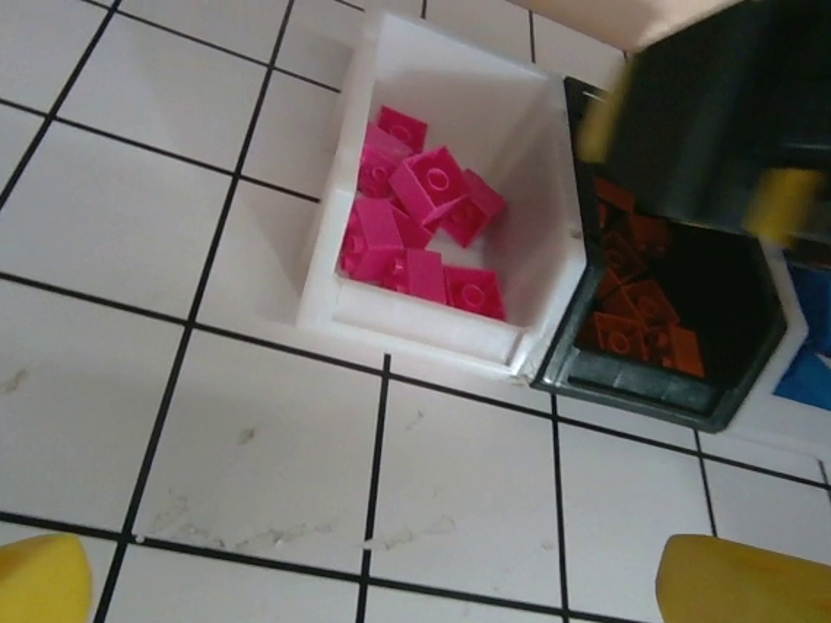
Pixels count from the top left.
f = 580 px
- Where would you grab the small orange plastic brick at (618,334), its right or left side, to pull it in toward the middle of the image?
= left
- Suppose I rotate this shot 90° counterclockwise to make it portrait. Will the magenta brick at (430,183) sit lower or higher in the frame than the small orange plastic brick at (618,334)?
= lower
